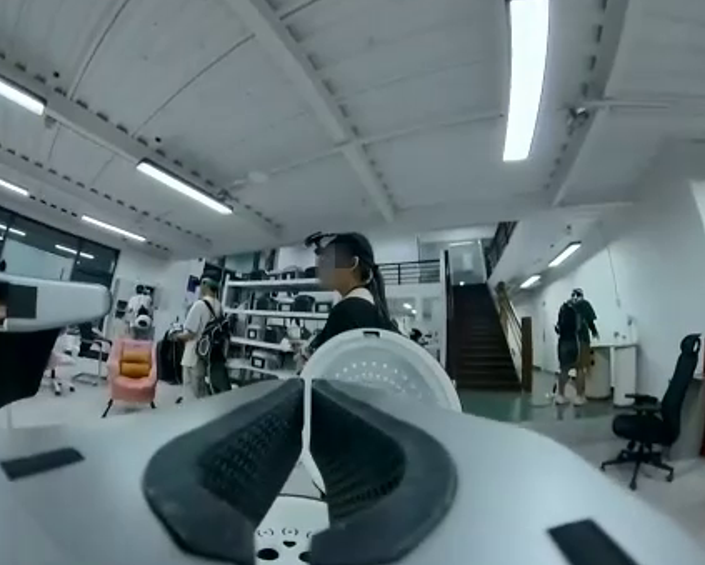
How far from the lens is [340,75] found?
4.632 feet

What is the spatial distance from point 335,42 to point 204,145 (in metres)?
1.625

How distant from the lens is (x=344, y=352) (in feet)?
1.312

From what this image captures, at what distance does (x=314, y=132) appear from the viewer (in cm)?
195.4

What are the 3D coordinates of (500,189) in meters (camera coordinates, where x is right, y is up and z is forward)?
(1.783, 1.054, 2.709)

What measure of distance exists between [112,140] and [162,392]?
3413 mm

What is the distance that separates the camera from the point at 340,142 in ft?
6.029

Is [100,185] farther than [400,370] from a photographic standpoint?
Yes

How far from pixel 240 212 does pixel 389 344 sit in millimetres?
3426

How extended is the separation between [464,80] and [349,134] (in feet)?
3.159

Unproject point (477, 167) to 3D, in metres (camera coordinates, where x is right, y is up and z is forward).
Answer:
(1.331, 1.155, 2.378)

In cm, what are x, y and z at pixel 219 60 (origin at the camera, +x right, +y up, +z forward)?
(-85.1, 150.3, 116.5)

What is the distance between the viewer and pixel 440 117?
1.777 m

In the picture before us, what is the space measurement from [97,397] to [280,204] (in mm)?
3517

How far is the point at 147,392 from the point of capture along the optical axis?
204.8 cm

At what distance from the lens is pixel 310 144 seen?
2098 millimetres

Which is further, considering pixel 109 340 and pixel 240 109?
pixel 109 340

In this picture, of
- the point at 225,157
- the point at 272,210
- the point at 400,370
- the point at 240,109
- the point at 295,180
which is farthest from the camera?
the point at 272,210

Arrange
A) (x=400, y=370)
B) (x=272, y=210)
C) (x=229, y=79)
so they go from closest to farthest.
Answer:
(x=400, y=370), (x=229, y=79), (x=272, y=210)

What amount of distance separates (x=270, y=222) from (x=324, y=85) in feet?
8.426

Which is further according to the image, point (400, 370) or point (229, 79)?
point (229, 79)

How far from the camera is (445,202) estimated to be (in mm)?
3084

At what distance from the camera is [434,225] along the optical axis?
10.391 ft
